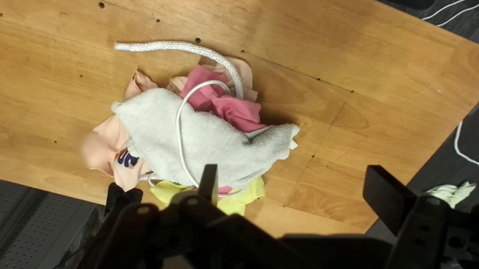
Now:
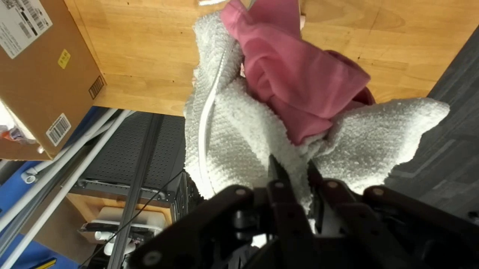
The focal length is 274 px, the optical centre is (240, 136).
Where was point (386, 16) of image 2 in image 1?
[349, 113]
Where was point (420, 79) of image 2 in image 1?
hidden
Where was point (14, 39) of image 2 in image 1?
out of view
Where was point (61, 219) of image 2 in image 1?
out of view
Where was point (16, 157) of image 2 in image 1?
out of view
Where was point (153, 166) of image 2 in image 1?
[9, 257]
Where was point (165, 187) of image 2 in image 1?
out of view
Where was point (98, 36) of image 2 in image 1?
out of view
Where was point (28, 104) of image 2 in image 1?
out of view
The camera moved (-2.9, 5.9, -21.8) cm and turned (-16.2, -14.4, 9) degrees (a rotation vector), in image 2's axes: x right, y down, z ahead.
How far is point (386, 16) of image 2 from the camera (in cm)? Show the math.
Match in image 1: (349, 113)
Lens distortion: small
Without the rotation = (349, 113) rotated by (16.2, 14.4, -9) degrees = (441, -8)
Parallax in x = 441 - 386 = 55 px
Pixels from centre = 441 - 240 = 201 px
Depth = (focal length · move right - pixels from centre · move ahead) / parallax = (274 · (-2.9) - 201 · (-21.8)) / 55 = (-794.6 - (-4381.8)) / 55 = 3587.2 / 55 = 65.2 cm
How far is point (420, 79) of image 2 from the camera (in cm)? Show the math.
Match in image 1: hidden, so can't triangulate
Depth ≈ 74.9 cm
